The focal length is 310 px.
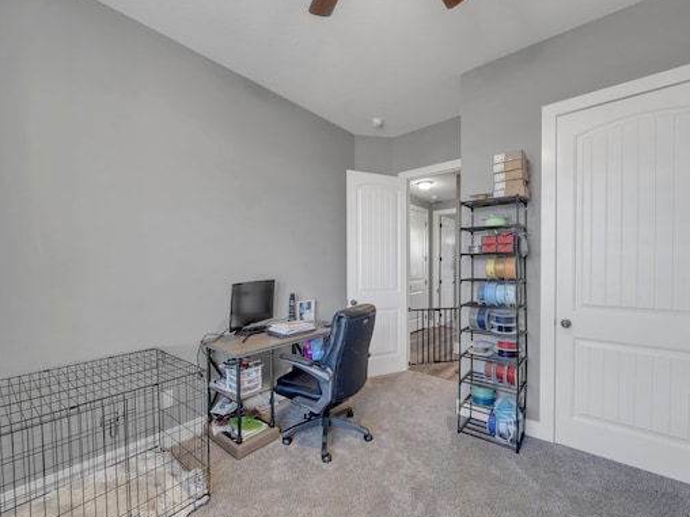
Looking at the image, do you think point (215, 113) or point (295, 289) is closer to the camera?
point (215, 113)

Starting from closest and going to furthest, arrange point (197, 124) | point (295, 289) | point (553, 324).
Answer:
1. point (553, 324)
2. point (197, 124)
3. point (295, 289)

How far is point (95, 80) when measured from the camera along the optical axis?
79.6 inches

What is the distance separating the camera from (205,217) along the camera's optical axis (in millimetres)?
2501

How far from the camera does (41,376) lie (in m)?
1.82

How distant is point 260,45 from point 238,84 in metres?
0.47

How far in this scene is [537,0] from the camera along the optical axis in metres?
1.81

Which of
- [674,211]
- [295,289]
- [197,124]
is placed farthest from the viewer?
[295,289]

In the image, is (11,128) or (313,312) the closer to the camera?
(11,128)

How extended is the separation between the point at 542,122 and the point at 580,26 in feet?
2.05

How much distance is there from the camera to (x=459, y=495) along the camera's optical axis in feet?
5.44

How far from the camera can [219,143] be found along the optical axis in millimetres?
2579

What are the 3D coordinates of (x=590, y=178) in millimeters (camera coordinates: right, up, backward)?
(1617, 523, -1939)

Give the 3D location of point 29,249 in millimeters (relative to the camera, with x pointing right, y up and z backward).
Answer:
(-1670, 49, -1797)

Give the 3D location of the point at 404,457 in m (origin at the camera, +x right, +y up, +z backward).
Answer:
(0.40, -1.30, -2.01)

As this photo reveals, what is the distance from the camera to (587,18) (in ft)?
6.28

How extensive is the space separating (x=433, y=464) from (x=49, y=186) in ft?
9.12

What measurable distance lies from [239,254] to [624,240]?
9.04ft

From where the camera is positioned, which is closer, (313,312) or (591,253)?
(591,253)

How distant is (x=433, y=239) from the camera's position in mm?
6090

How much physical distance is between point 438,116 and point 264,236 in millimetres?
2172

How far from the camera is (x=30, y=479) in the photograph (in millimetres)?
1766

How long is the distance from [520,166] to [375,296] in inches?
73.3
